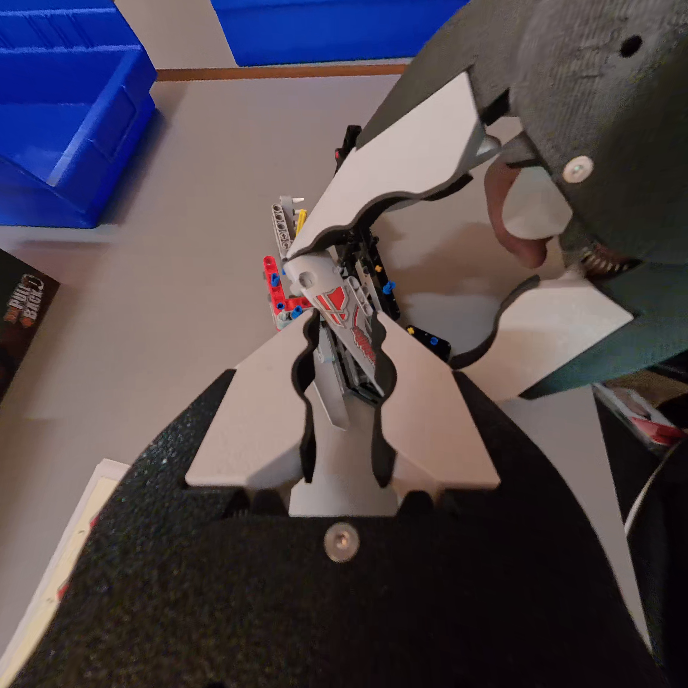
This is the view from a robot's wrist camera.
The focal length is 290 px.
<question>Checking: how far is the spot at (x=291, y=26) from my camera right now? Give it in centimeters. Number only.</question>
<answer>32.6</answer>
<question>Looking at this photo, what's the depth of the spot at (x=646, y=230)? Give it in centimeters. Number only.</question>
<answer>7.0</answer>
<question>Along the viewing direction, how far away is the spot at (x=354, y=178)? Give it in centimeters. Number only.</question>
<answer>11.0</answer>
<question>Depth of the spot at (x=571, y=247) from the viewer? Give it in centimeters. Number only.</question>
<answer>8.2</answer>
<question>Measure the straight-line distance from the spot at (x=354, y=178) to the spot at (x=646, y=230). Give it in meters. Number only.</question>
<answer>0.088</answer>
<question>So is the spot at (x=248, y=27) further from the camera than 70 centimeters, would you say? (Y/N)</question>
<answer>N</answer>
